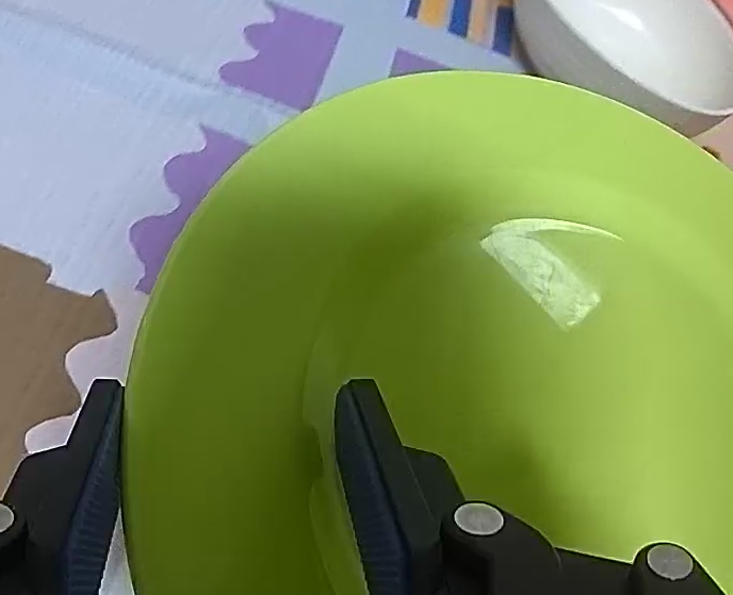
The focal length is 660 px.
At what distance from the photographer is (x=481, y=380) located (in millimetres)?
154

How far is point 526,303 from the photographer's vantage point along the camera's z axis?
16.7 cm

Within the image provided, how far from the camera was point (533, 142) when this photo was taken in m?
0.179

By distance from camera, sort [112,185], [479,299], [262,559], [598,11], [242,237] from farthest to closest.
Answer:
1. [598,11]
2. [112,185]
3. [479,299]
4. [242,237]
5. [262,559]

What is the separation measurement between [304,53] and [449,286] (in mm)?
144

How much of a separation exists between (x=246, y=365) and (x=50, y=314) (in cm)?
9.4

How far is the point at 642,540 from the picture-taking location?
0.147 meters

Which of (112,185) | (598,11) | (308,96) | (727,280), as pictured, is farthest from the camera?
(598,11)

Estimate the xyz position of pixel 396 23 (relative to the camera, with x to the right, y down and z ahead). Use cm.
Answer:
(1.7, -12.3, 28.0)

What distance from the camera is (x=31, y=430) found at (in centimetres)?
16.5

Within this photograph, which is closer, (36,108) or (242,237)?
(242,237)

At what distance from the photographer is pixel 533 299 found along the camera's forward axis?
16.9cm

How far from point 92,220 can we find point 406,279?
108mm

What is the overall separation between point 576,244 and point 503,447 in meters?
0.064

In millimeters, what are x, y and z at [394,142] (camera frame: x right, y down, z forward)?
(8, -38, 159)

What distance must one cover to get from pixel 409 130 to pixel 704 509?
12.9cm

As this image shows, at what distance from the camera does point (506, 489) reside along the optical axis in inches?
5.68

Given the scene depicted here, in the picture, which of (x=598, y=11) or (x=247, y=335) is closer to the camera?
(x=247, y=335)

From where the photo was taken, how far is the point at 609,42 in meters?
0.306

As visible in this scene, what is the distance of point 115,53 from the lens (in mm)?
231

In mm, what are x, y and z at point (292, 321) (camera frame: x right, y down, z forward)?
(-15, 5, 132)

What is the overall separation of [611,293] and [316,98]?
13.6cm
